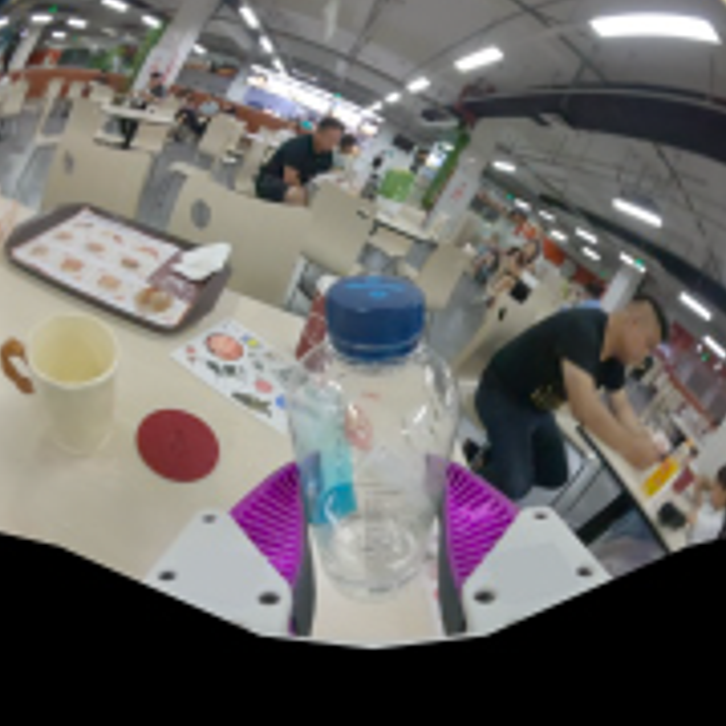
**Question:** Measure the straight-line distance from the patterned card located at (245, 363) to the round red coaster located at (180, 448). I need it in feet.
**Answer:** 0.6

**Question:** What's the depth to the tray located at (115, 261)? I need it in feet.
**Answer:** 1.5

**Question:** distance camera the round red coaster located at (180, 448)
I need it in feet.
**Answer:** 1.1

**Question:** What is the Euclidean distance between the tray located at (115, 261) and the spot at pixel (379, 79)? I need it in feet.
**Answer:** 23.5

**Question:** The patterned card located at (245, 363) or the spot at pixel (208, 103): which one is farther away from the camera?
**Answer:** spot at pixel (208, 103)

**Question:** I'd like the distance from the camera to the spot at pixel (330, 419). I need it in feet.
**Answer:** 0.3

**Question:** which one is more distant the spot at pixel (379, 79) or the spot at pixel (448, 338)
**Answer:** spot at pixel (379, 79)

